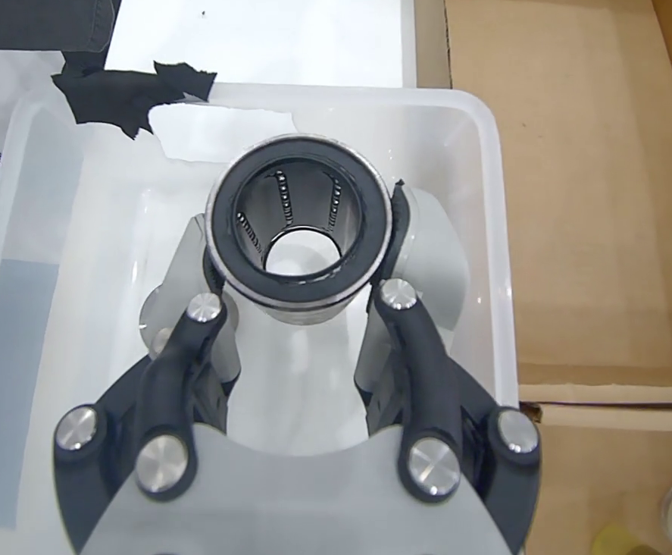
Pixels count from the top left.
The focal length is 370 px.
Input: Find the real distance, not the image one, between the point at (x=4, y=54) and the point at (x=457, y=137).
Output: ~120.2 cm
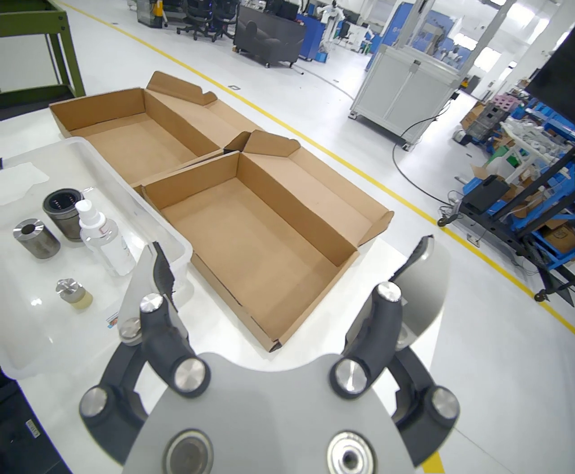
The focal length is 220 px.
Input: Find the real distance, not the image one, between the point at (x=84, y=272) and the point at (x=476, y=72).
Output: ~728.2 cm
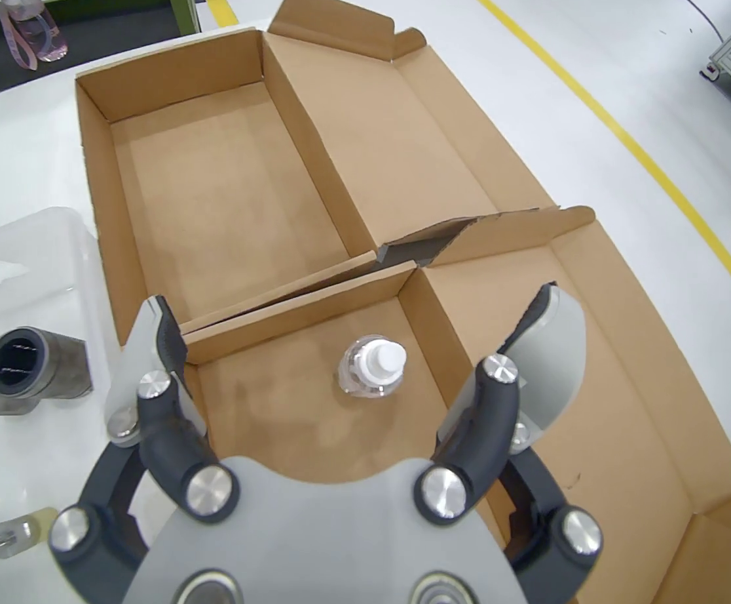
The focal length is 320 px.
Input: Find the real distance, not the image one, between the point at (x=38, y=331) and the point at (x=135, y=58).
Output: ~30.2 cm
